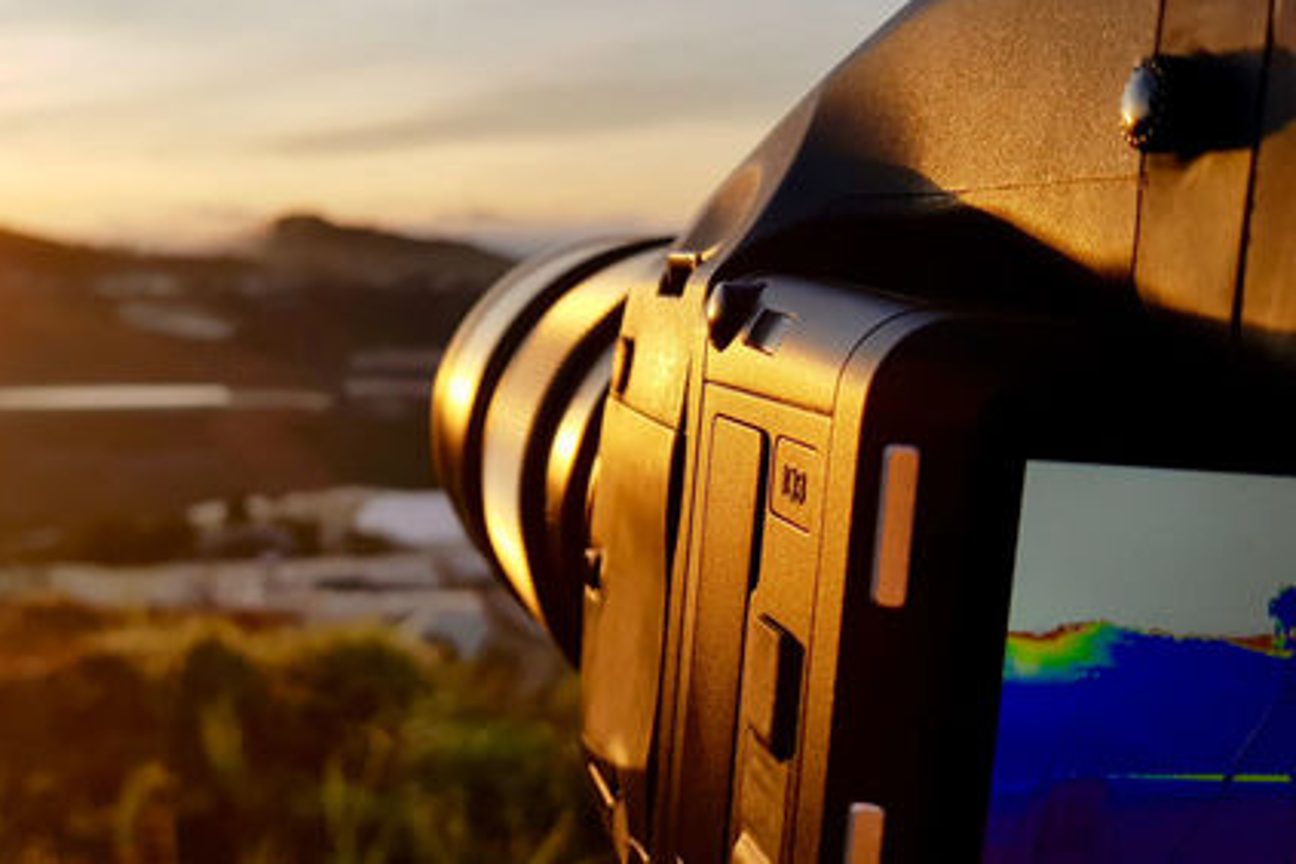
The camera is separated from point [975, 448] by thirty-two centimetres.
Between the lens barrel and the camera button at [773, 687], the object deeper in the scene is the lens barrel.
Of the pair point [905, 185] and point [899, 641], the one farther out is point [905, 185].
The distance from the camera to point [1178, 50] comes out to thirty-four centimetres.
The Euclidean distance from the camera button at [773, 687] to the lens barrel at [537, 418] measures nineteen centimetres.
